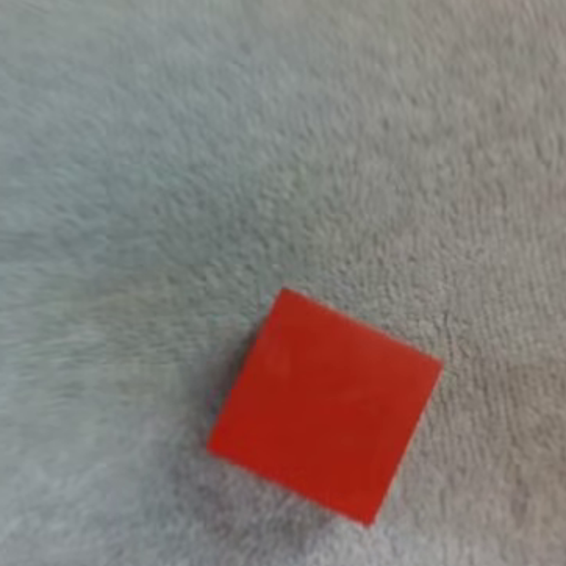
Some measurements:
the red cube - width (cm)	3.9
